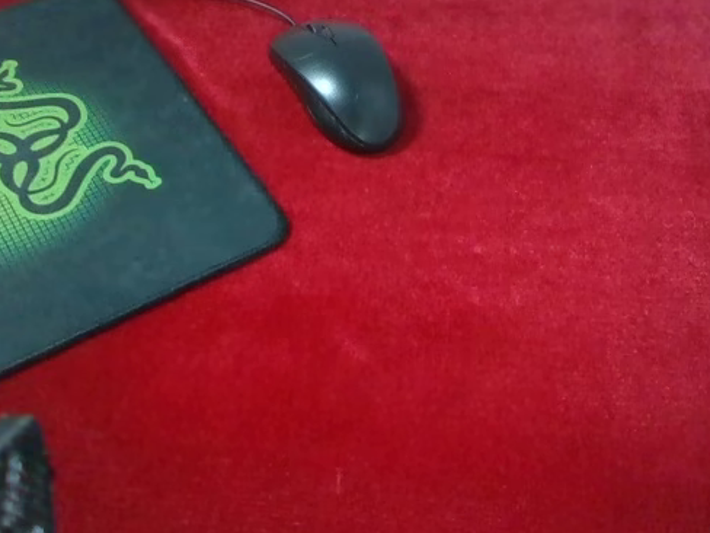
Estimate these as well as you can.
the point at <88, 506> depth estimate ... 0.38 m
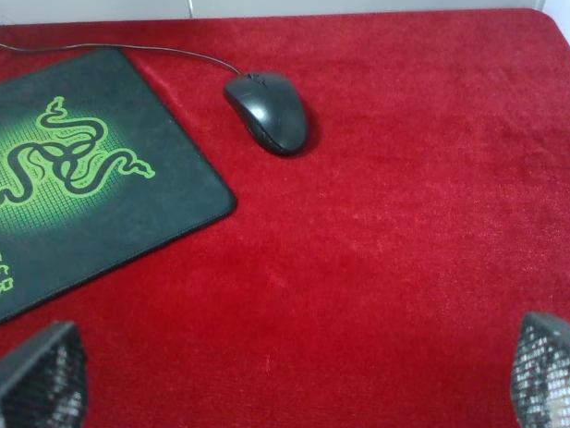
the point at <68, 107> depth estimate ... 0.55 m
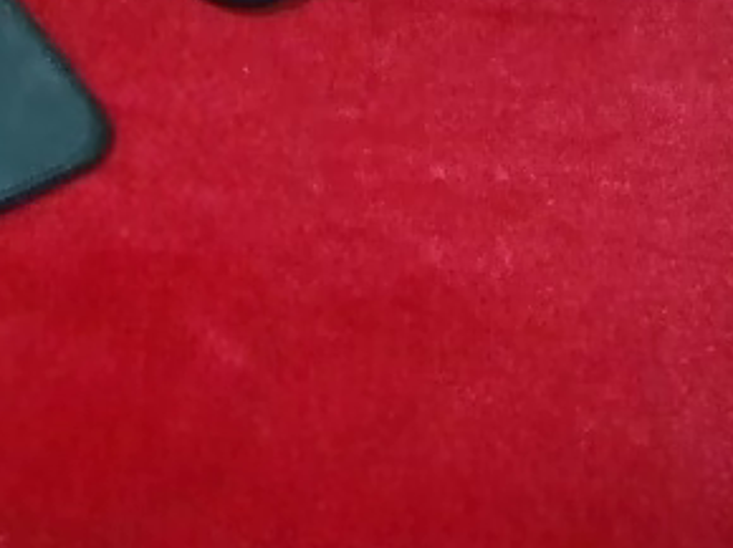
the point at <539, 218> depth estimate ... 0.46 m
